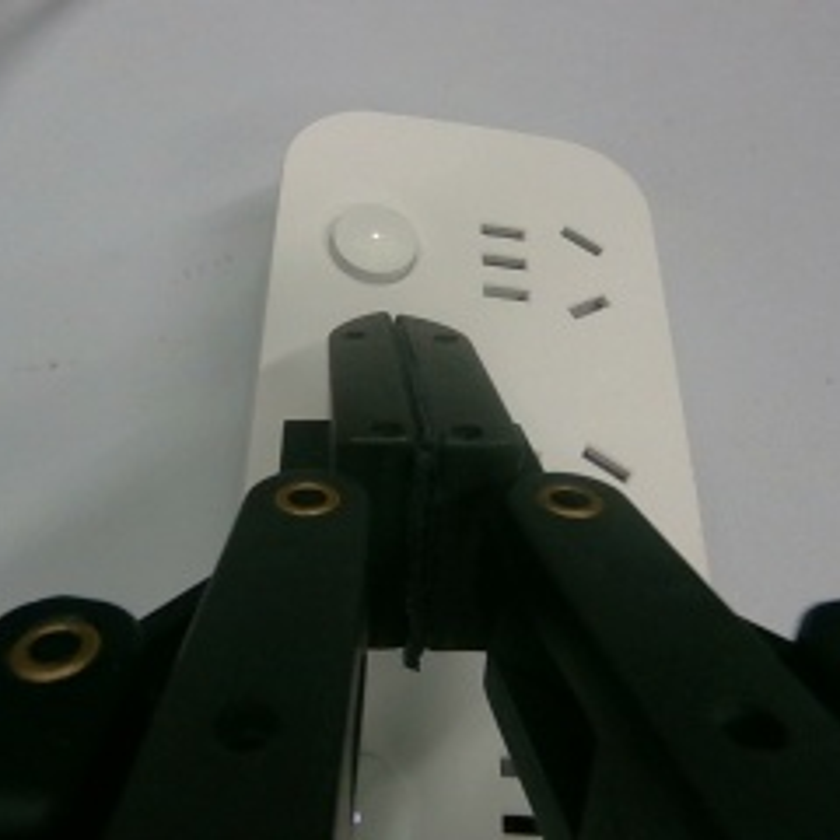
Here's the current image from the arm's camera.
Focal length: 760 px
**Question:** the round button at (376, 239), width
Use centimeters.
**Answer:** 1.5

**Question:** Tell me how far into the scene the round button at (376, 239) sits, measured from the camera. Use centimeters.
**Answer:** 12.7

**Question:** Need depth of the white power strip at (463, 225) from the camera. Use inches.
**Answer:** 5.2

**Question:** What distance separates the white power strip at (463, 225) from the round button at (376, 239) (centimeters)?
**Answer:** 1.7

